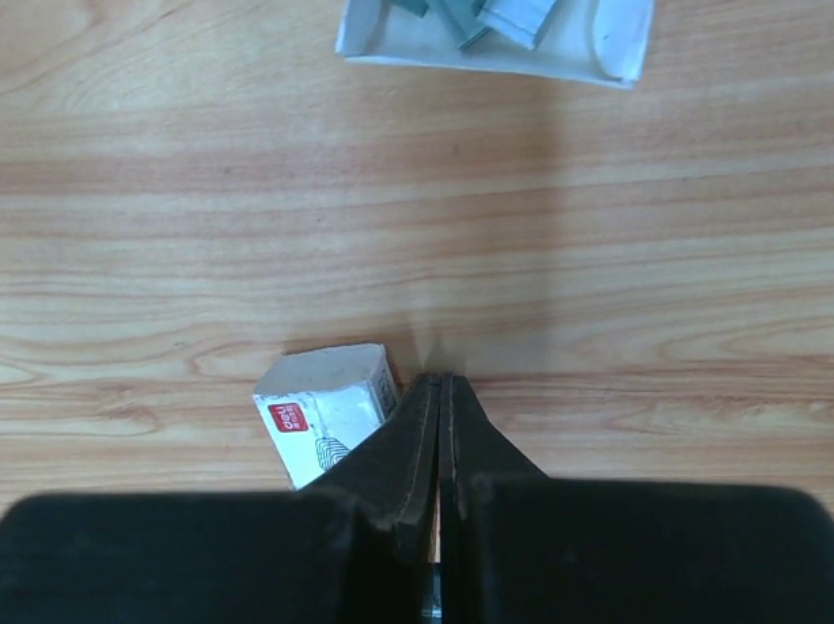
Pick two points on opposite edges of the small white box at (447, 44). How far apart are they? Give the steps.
Real size ≈ 5.3 cm
Edges: (337, 44), (645, 44)
Size in the image = 645 - 337 = 308 px
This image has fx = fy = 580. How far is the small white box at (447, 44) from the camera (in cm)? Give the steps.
Depth = focal length × real size / size in the image = 580 × 5.3 / 308 = 10.0 cm
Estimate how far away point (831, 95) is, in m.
0.112
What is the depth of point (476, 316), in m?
0.141
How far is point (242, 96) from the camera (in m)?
0.123
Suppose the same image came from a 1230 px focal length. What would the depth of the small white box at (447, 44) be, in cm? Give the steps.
Depth = focal length × real size / size in the image = 1230 × 5.3 / 308 = 21.2 cm
